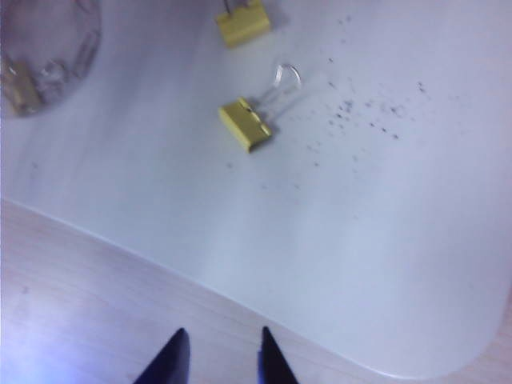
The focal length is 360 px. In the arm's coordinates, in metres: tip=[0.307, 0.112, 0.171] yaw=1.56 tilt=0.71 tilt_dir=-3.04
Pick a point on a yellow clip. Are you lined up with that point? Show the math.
Yellow clip: pixel (246, 126)
Where the gripper would land if lowered straight down: (263, 291)
Gap right in the image: about -0.010 m
Gap up in the image: about 0.084 m
Image right, in the arm's axes = (cos(yaw), sin(yaw)) = (cos(1.56), sin(1.56)) = (0.011, 1.000)
Image up, in the arm's axes = (-sin(yaw), cos(yaw)) = (-1.000, 0.011)
Move = gap right * image right + gap up * image up = -0.010 * (0.011, 1.000) + 0.084 * (-1.000, 0.011) = (-0.084, -0.009) m
New position = tip + move = (0.307, 0.112) + (-0.084, -0.009) = (0.223, 0.103) m
Distance to move = sqrt((-0.084)^2 + (-0.009)^2) = 0.084 m
Lined up (within 0.02 m)? 0.084 >= 0.02, so no
